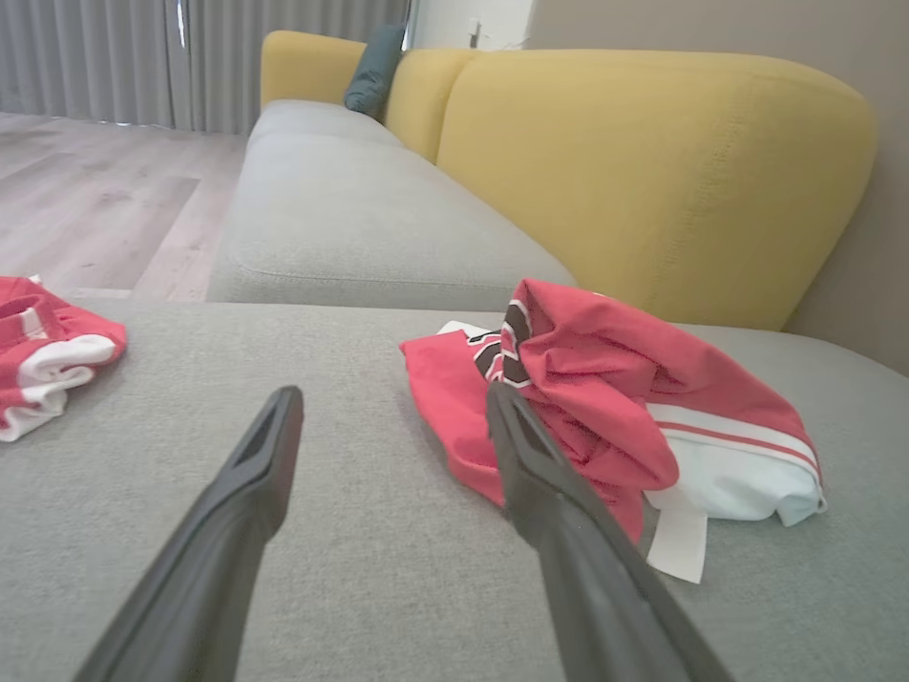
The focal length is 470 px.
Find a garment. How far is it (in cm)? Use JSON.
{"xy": [644, 379], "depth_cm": 23.6}
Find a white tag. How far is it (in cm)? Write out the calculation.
Pixel: (678, 546)
Opposite edges: (654, 534), (704, 550)
Size in pixels = sqrt((704 - 654)^2 + (550 - 534)^2) = 52 px
Real size ≈ 2.8 cm
Distance from the camera = focal length * real size / size in pixels = 470 * 2.8 / 52 = 25.3 cm
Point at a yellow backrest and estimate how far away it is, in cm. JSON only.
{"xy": [673, 162], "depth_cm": 62.3}
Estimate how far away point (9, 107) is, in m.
2.944
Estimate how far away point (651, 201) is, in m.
0.656
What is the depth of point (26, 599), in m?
0.183
